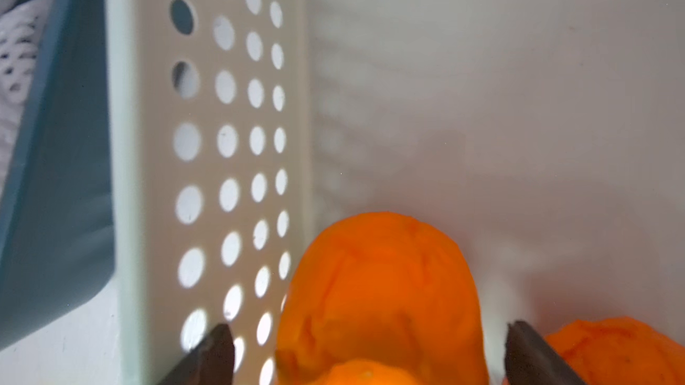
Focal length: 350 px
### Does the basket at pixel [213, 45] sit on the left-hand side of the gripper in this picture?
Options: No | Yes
Yes

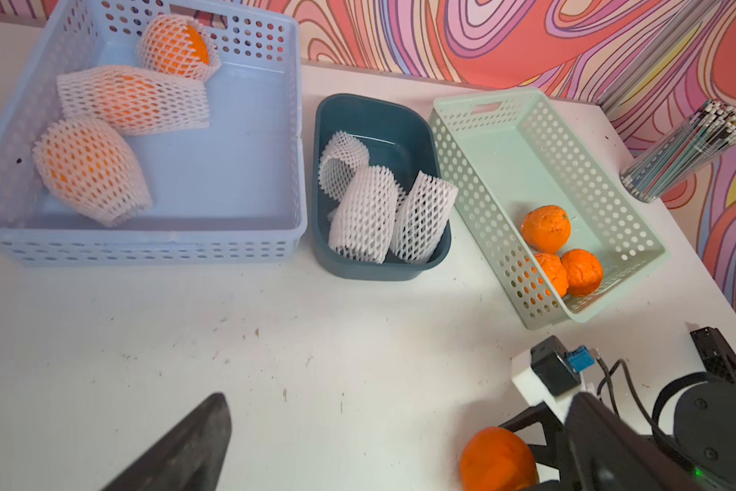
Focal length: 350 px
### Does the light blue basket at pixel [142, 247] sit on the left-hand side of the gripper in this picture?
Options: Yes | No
Yes

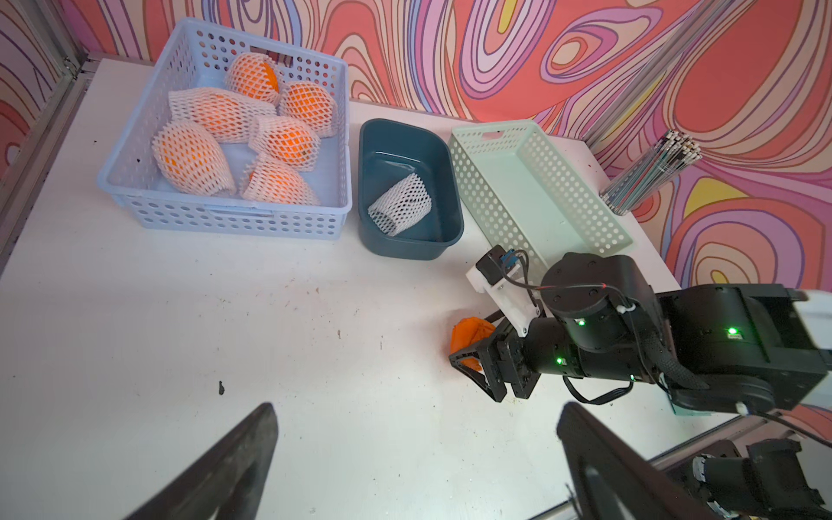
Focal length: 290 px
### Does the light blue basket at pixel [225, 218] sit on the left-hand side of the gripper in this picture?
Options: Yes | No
Yes

